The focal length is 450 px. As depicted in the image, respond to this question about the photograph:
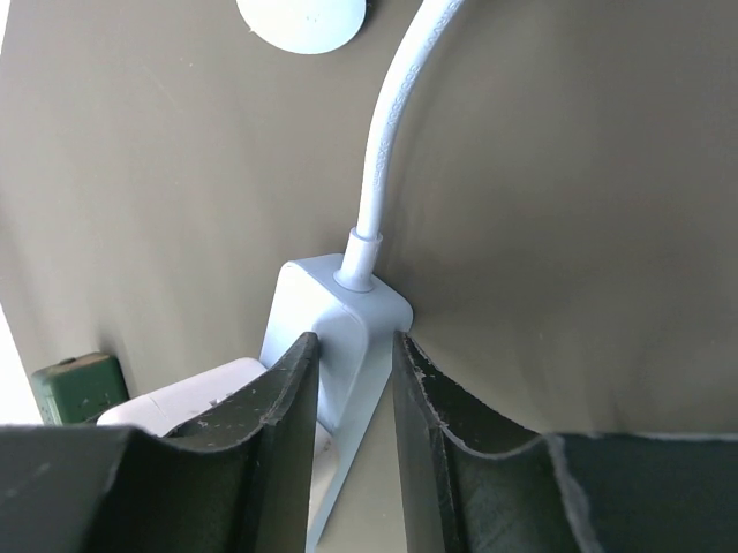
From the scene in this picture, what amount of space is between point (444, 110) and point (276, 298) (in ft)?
0.282

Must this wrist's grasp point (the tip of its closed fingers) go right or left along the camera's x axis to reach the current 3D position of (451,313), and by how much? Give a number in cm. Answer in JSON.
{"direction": "right", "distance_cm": 3.0}

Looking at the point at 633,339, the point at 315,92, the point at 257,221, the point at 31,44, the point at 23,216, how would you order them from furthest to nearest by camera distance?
the point at 23,216
the point at 31,44
the point at 257,221
the point at 315,92
the point at 633,339

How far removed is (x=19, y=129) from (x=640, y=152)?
0.529m

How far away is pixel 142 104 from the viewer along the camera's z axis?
25.1 centimetres

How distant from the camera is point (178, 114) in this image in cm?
22.8

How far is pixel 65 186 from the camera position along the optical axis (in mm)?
379

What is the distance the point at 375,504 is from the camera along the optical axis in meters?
0.196

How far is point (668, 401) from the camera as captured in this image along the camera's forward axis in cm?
10.8

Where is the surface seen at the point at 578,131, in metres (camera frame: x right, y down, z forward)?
(0.050, -0.036, 0.107)

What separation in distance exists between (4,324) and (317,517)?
0.894 m

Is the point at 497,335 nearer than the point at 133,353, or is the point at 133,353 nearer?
the point at 497,335

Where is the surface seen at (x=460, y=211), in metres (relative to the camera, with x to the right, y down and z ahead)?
(0.027, -0.020, 0.134)

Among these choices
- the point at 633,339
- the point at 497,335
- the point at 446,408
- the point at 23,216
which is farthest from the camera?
the point at 23,216

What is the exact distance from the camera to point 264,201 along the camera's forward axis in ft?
0.647

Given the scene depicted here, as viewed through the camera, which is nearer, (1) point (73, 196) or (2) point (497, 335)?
(2) point (497, 335)

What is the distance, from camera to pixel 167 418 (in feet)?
0.472

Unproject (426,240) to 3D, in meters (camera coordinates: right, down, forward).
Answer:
(0.018, -0.013, 0.145)

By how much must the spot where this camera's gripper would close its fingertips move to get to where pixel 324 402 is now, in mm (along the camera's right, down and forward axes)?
(-11, 22, 5)

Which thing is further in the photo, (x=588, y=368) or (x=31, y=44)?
(x=31, y=44)

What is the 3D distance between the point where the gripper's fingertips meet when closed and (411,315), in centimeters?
2.0

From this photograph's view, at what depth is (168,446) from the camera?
3.9cm

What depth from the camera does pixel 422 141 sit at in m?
0.137

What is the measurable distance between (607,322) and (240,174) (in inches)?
6.31

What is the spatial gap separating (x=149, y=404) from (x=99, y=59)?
0.236 m

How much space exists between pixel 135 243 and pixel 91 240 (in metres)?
0.089

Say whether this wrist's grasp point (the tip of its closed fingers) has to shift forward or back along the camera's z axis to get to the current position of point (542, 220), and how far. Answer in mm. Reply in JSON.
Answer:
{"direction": "back", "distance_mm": 31}
